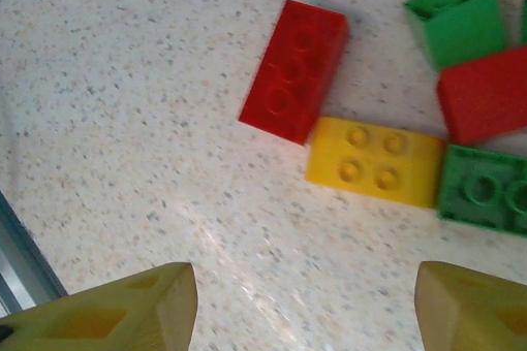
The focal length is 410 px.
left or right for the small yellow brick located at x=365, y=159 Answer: right
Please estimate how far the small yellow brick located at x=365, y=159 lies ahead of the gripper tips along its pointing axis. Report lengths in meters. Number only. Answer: 0.087
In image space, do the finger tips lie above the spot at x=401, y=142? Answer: no
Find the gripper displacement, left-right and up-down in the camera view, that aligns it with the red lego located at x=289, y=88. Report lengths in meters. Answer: left: 0.006 and up: 0.007
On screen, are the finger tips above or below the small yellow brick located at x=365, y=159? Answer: below
